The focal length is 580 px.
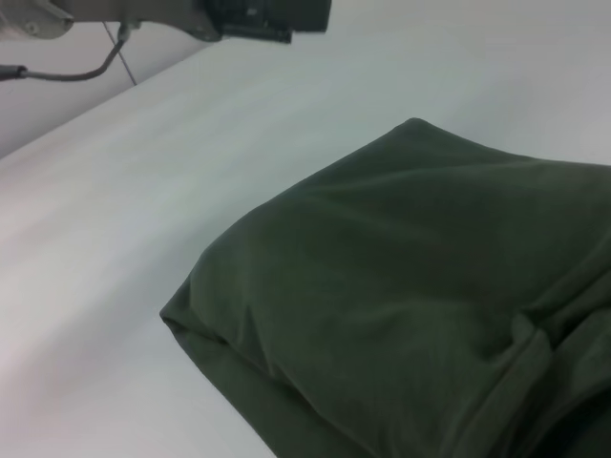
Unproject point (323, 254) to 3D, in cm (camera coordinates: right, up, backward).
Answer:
(0.7, -1.5, -35.2)

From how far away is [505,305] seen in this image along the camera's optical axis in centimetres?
27.9

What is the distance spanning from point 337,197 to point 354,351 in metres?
0.145

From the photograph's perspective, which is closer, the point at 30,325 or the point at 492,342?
the point at 492,342

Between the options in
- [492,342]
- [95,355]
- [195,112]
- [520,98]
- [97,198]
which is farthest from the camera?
[195,112]

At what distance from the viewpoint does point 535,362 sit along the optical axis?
0.248m

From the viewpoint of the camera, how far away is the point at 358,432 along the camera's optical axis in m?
0.259

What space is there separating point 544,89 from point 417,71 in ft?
0.472

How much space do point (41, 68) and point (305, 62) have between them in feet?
1.203

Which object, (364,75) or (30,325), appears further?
(364,75)

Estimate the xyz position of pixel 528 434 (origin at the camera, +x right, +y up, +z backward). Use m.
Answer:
(0.086, -0.082, -0.233)

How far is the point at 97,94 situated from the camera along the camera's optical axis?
84.0cm

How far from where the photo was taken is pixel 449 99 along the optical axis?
0.500 m

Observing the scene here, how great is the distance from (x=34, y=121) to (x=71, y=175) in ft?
0.693

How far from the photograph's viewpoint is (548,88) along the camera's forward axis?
1.502ft

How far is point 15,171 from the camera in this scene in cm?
71.7

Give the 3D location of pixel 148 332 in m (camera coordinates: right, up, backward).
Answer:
(-0.106, -0.067, -0.378)

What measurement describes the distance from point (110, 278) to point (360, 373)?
0.251m

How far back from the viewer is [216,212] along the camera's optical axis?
0.476 metres

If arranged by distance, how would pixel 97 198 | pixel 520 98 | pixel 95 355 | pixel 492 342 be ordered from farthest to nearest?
pixel 97 198, pixel 520 98, pixel 95 355, pixel 492 342

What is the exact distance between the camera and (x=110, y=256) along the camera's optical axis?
0.475m

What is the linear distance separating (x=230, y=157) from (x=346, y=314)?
0.288 m

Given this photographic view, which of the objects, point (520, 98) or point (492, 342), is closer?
point (492, 342)
